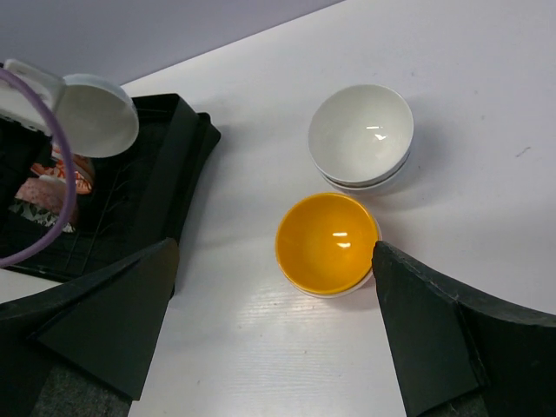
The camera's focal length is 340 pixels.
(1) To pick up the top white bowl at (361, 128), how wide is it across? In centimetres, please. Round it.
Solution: The estimated width of the top white bowl at (361, 128) is 11 cm.
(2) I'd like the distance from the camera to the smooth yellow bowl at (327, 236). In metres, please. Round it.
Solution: The smooth yellow bowl at (327, 236) has a depth from the camera of 0.40 m.
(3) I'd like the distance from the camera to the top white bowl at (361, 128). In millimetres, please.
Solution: The range from the camera to the top white bowl at (361, 128) is 396 mm.
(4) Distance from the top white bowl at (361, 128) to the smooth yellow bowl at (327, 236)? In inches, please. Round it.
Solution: The Euclidean distance from the smooth yellow bowl at (327, 236) to the top white bowl at (361, 128) measures 5 in.
